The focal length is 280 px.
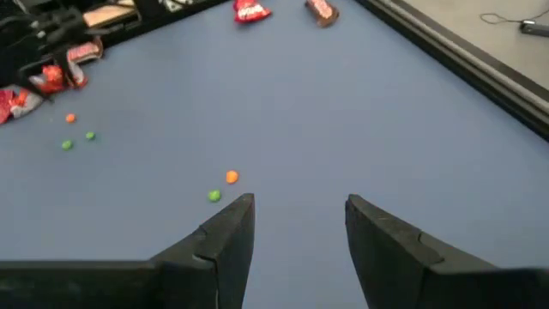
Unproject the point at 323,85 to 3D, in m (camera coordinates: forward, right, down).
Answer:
(0.420, 0.071, -0.107)

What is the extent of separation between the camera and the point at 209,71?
47.3 centimetres

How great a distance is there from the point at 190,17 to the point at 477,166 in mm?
572

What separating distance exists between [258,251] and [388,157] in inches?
7.46

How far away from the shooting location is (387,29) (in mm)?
471

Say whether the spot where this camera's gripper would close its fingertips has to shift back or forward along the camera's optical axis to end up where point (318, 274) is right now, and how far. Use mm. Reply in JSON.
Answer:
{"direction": "forward", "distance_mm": 169}

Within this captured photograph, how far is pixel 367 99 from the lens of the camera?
0.393m

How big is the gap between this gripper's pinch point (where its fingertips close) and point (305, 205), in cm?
21.6

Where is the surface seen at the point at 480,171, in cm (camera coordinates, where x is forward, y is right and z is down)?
(31.4, 23.3, 1.7)

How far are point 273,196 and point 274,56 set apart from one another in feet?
0.855

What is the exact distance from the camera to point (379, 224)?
0.257 ft

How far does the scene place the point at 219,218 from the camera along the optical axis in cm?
8.0

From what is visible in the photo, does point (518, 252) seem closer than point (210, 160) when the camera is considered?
Yes

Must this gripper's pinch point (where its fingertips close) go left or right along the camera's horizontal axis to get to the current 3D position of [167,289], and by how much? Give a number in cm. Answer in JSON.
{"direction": "left", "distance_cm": 2.5}

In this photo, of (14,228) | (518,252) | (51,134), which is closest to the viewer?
(518,252)

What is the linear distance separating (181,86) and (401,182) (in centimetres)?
36.6

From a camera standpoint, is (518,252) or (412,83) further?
(412,83)

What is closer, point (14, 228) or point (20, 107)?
point (14, 228)

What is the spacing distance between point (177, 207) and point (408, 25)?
1.468 ft

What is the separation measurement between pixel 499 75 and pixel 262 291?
402mm

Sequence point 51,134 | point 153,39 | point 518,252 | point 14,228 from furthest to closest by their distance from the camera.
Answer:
1. point 153,39
2. point 51,134
3. point 14,228
4. point 518,252

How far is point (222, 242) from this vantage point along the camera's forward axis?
0.215 feet

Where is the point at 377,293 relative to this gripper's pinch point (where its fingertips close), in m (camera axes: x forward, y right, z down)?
(-0.030, 0.018, 0.021)

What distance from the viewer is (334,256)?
285 mm

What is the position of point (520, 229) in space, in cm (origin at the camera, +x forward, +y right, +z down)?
(27.5, 24.4, 7.3)

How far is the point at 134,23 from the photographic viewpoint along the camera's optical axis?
56.3cm

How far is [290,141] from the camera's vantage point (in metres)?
0.371
